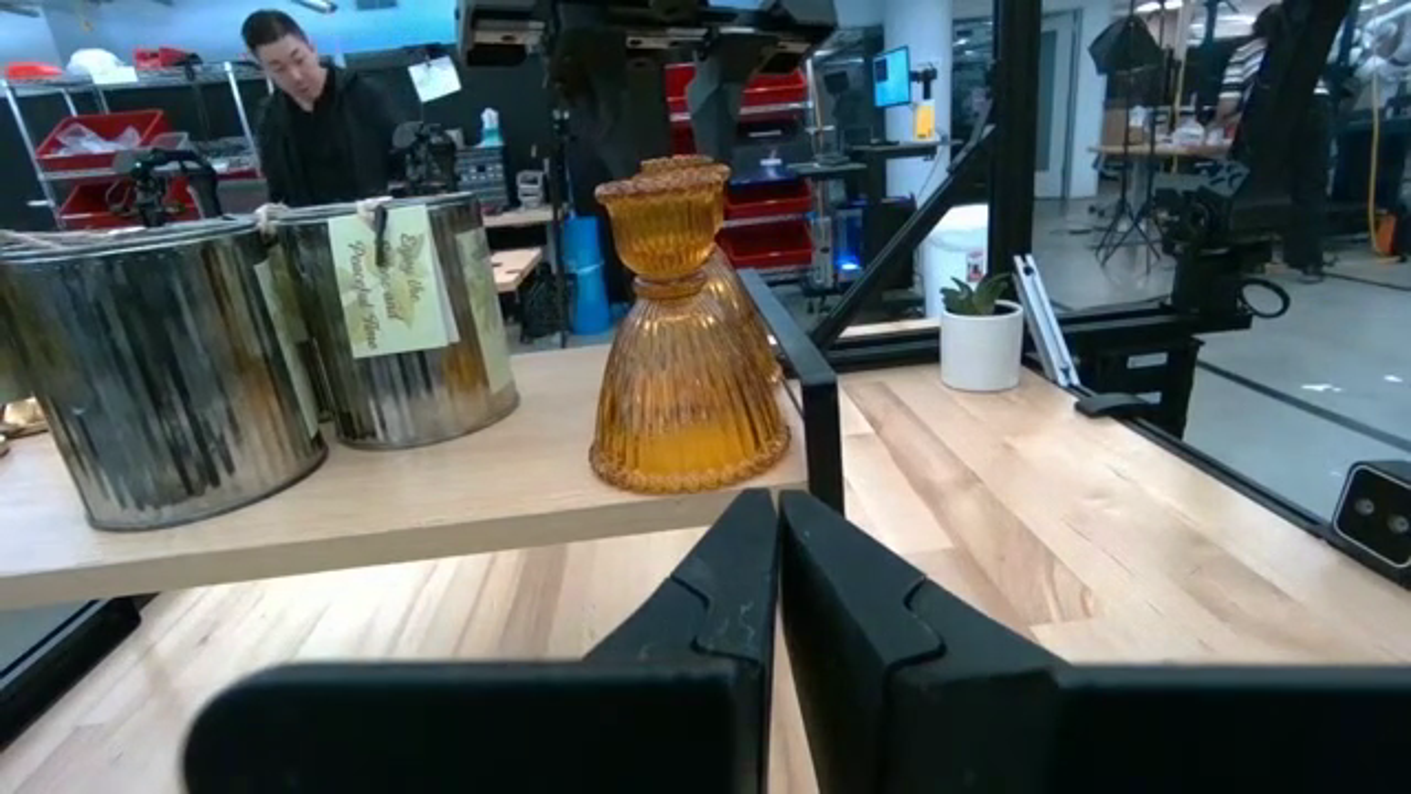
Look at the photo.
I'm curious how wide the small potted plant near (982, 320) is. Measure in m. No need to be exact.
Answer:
0.07 m.
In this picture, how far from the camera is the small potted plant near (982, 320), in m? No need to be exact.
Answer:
0.67 m.
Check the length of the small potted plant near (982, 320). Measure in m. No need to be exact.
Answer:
0.11 m.
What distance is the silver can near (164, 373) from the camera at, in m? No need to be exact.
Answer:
0.22 m.
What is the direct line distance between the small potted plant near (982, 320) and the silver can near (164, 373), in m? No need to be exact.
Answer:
0.62 m.
